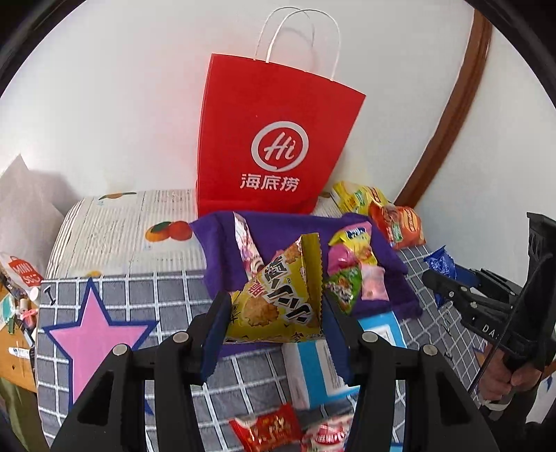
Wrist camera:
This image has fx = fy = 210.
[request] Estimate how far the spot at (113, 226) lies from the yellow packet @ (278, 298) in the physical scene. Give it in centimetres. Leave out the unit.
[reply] 34.8
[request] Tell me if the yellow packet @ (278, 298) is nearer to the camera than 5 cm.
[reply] No.
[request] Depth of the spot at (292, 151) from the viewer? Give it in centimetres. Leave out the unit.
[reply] 30.5
